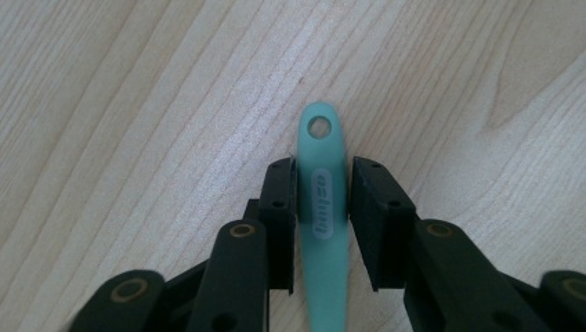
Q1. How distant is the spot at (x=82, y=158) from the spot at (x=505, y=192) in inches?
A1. 6.3 in

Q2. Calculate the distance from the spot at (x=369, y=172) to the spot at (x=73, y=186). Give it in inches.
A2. 4.4 in

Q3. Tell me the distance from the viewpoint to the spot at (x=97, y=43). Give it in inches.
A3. 4.3 in

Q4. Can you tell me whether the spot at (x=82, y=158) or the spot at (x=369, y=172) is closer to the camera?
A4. the spot at (x=369, y=172)

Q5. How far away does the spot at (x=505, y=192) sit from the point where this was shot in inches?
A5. 4.2 in

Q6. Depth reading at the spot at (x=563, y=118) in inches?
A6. 4.1 in

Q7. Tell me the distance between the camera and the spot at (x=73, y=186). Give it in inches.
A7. 4.6 in

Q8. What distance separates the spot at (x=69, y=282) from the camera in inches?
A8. 4.8 in

